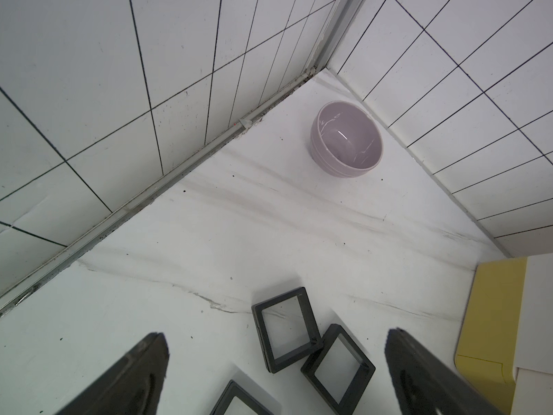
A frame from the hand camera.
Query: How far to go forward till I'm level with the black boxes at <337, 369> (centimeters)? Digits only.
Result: 11.5
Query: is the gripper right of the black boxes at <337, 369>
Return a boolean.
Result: False
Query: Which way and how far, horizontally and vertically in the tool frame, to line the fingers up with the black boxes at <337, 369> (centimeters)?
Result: right: 8.7, down: 21.5
